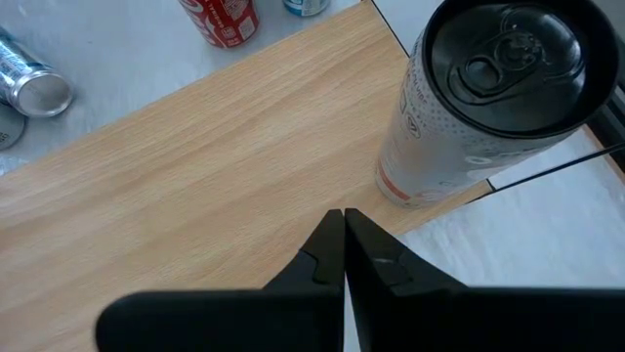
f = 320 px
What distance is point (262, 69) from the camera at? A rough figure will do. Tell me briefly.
The camera is separated from point (262, 69) by 277 millimetres.
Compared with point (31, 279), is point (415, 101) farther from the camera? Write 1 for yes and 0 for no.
0
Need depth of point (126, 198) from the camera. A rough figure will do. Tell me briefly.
In this image, the depth of point (126, 198) is roughly 264 millimetres.
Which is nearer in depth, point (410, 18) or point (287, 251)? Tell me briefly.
Checking point (410, 18) against point (287, 251), the one with less depth is point (287, 251).
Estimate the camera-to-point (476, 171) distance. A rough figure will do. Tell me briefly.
In camera coordinates, point (476, 171) has a depth of 125 millimetres.
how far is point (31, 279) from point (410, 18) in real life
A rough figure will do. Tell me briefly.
Straight-line distance, point (410, 18) to point (31, 279): 422 millimetres.
